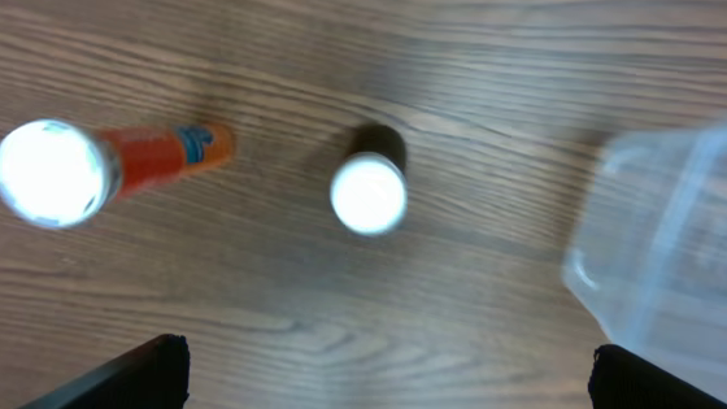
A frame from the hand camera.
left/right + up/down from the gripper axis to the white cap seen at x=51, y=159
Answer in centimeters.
left by 10.8, then up by 2.8
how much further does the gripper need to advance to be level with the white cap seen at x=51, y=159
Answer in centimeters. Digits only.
5.7
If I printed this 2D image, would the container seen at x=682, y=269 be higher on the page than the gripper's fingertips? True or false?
true
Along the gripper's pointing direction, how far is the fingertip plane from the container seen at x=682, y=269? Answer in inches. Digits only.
6.8
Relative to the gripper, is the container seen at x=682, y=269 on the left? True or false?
false
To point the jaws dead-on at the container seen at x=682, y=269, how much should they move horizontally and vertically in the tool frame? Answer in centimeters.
right by 20.5, then down by 9.3
